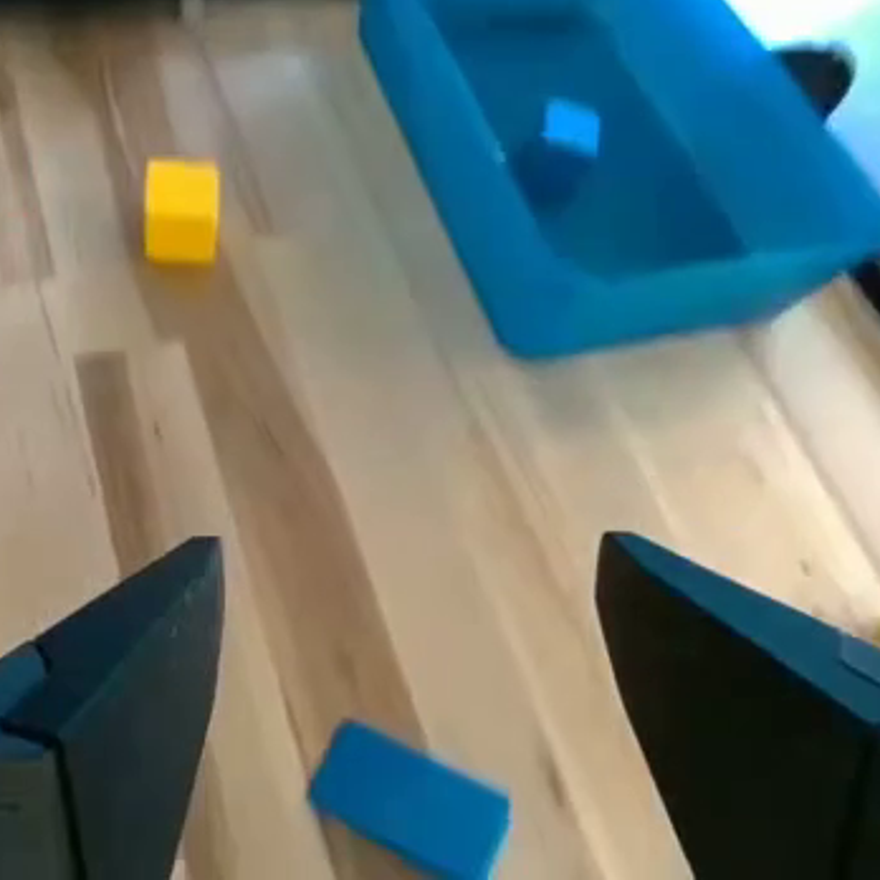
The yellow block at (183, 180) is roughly 30 mm across.
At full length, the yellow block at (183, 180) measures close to 42 mm.
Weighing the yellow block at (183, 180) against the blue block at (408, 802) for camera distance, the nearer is the blue block.
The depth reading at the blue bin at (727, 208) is 446 mm.
